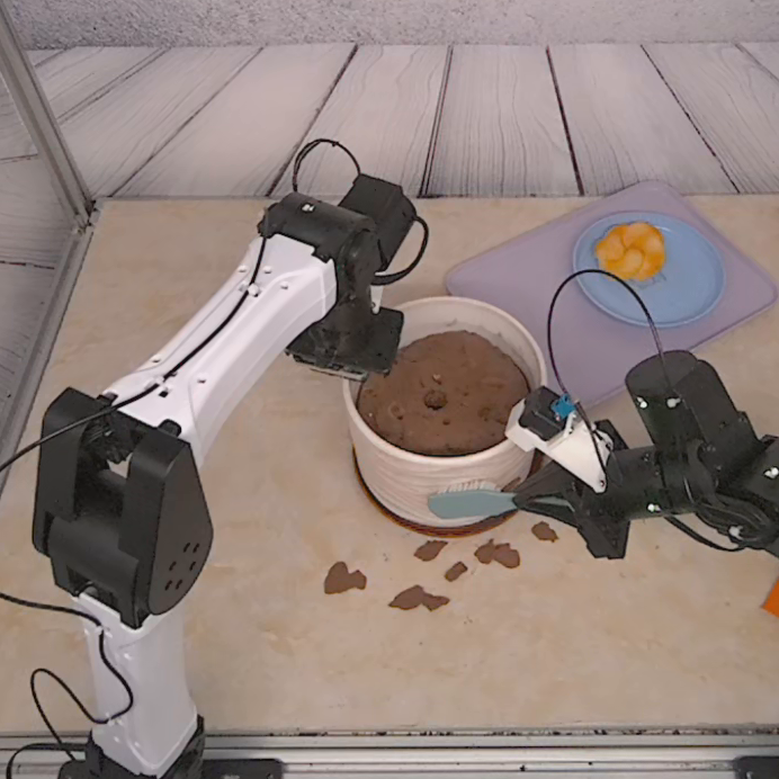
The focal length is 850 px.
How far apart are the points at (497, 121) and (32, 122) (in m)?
0.619
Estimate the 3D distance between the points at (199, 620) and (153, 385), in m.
0.454
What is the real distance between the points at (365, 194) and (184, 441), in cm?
30.3
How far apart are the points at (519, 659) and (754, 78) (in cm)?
77.0
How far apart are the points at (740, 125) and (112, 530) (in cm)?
97.4
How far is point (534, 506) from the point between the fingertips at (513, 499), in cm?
2.2
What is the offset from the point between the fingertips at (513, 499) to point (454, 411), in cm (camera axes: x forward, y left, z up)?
11.1, 5.2, 6.0
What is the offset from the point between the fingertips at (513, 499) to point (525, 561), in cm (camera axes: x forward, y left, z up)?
12.5, -2.3, -10.0
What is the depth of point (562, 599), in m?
0.869
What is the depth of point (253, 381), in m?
0.572
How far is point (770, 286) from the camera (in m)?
1.124
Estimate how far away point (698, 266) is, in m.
1.135
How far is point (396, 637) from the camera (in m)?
0.844
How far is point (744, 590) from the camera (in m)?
0.871
